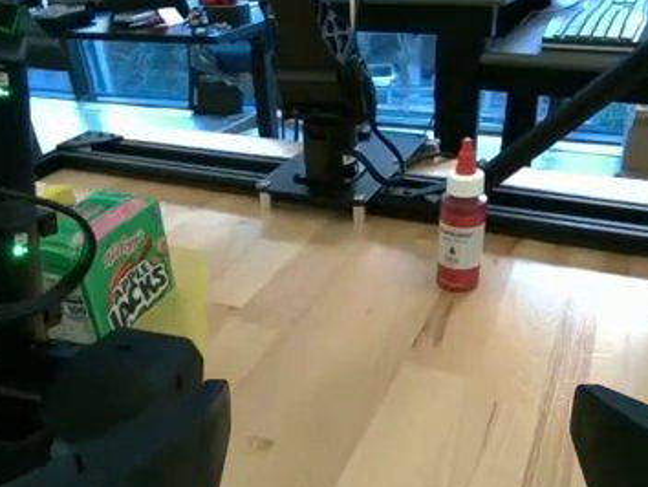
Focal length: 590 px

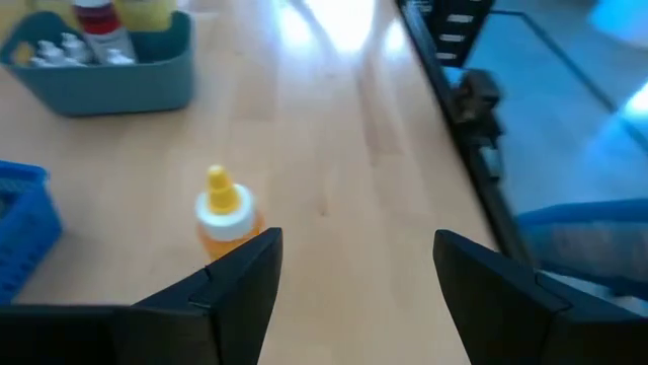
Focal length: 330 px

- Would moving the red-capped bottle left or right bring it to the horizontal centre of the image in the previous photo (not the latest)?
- left
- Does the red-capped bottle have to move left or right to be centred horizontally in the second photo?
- right
